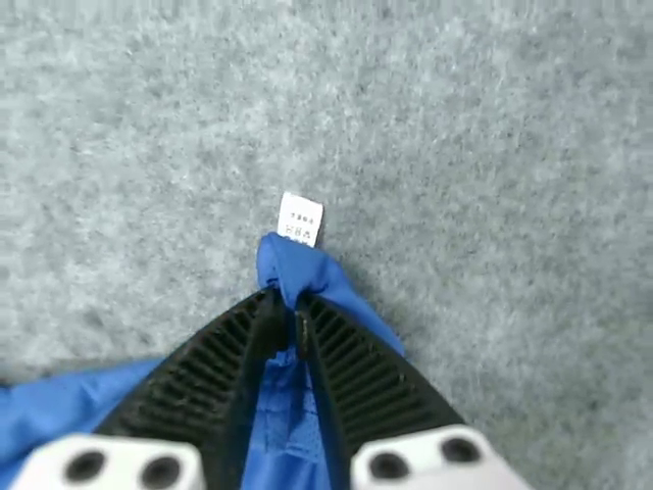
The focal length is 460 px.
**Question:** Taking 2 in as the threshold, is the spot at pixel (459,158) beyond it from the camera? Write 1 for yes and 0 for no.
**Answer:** 1

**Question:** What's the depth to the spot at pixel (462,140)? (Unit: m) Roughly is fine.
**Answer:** I'd say 0.14 m.

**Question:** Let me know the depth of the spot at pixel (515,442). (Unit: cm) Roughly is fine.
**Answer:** It's 15 cm away.

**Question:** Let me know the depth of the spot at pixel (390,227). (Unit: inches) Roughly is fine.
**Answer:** The depth is 5 in.

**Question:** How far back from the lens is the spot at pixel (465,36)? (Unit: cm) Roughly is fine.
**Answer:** 13 cm, roughly.

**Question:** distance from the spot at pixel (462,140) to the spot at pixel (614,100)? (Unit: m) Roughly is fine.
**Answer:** Best guess: 0.05 m.

